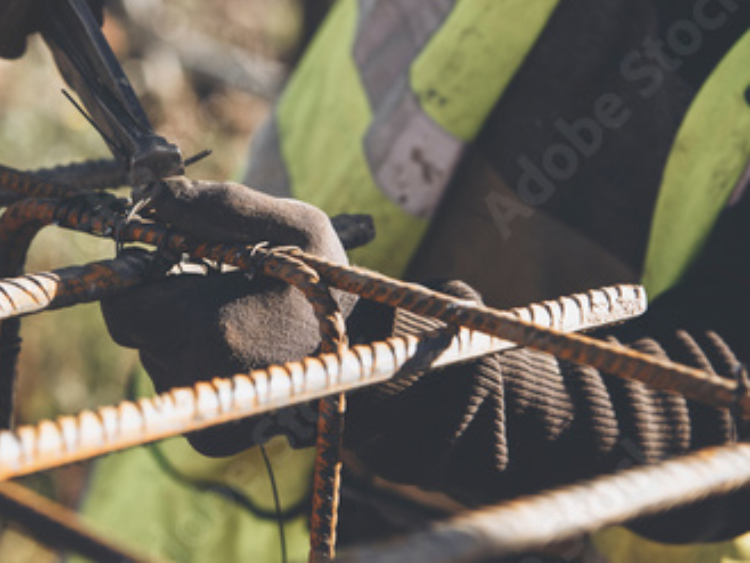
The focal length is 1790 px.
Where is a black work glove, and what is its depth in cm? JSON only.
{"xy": [226, 302], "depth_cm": 73.8}
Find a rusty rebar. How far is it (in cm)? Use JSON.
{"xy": [272, 390], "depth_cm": 64.7}
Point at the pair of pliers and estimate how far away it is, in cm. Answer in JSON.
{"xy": [103, 85], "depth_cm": 82.8}
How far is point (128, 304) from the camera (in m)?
0.75
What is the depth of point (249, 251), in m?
0.73
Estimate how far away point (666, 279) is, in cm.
88.0
